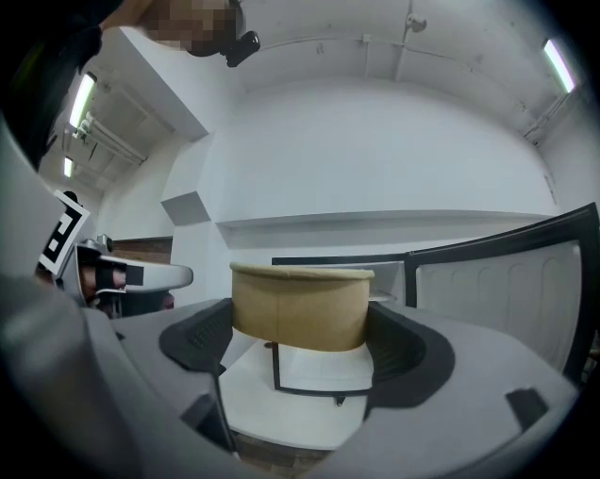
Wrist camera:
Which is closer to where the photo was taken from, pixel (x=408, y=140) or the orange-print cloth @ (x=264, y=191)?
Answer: orange-print cloth not found
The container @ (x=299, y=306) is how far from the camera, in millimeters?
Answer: 66 mm
